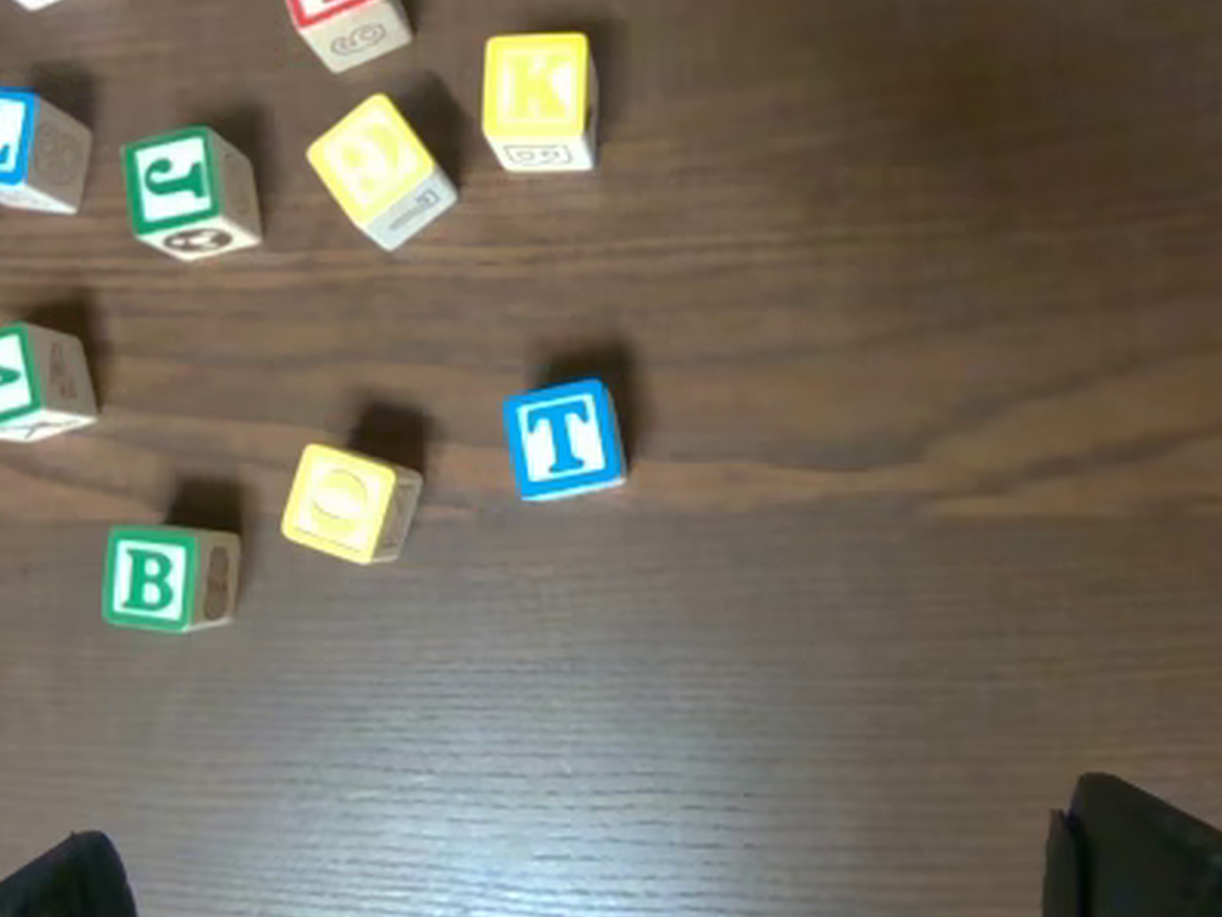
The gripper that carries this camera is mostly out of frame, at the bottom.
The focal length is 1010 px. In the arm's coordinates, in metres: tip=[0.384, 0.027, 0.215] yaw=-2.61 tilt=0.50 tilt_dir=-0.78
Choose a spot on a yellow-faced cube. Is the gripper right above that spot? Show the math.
Yellow-faced cube: at (356, 495)
Going straight down, the gripper lands at: (660, 667)
Gap right in the picture ≈ -0.089 m
Gap up in the picture ≈ 0.052 m
Picture right, in the arm's axes = (cos(yaw), sin(yaw)) = (cos(-2.61), sin(-2.61)) = (-0.862, -0.507)
Picture up, in the arm's axes = (-sin(yaw), cos(yaw)) = (0.507, -0.862)
Move = gap right × picture right + gap up × picture up = -0.089 × (-0.862, -0.507) + 0.052 × (0.507, -0.862) = (0.103, 0.000) m
Target = tip + move = (0.384, 0.027) + (0.103, 0.000) = (0.487, 0.027) m
Distance to move = √(0.103² + 0.000²) = 0.103 m
Lined up (within 0.02 m)? 0.103 ≥ 0.02, so no
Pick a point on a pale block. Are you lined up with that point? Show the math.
Pale block: at (189, 174)
Going straight down, the gripper lands at: (660, 667)
Gap right in the picture ≈ -0.144 m
Gap up in the picture ≈ 0.151 m
Picture right, in the arm's axes = (cos(yaw), sin(yaw)) = (cos(-2.61), sin(-2.61)) = (-0.862, -0.507)
Picture up, in the arm's axes = (-sin(yaw), cos(yaw)) = (0.507, -0.862)
Move = gap right × picture right + gap up × picture up = -0.144 × (-0.862, -0.507) + 0.151 × (0.507, -0.862) = (0.201, -0.057) m
Target = tip + move = (0.384, 0.027) + (0.201, -0.057) = (0.585, -0.030) m
Distance to move = √(0.201² + (-0.057)²) = 0.209 m
Lined up (within 0.02 m)? 0.209 ≥ 0.02, so no
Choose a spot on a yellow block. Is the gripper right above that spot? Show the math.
Yellow block: at (368, 155)
Going straight down, the gripper lands at: (660, 667)
Gap right in the picture ≈ -0.086 m
Gap up in the picture ≈ 0.154 m
Picture right, in the arm's axes = (cos(yaw), sin(yaw)) = (cos(-2.61), sin(-2.61)) = (-0.862, -0.507)
Picture up, in the arm's axes = (-sin(yaw), cos(yaw)) = (0.507, -0.862)
Move = gap right × picture right + gap up × picture up = -0.086 × (-0.862, -0.507) + 0.154 × (0.507, -0.862) = (0.152, -0.089) m
Target = tip + move = (0.384, 0.027) + (0.152, -0.089) = (0.536, -0.062) m
Distance to move = √(0.152² + (-0.089)²) = 0.176 m
Lined up (within 0.02 m)? 0.176 ≥ 0.02, so no
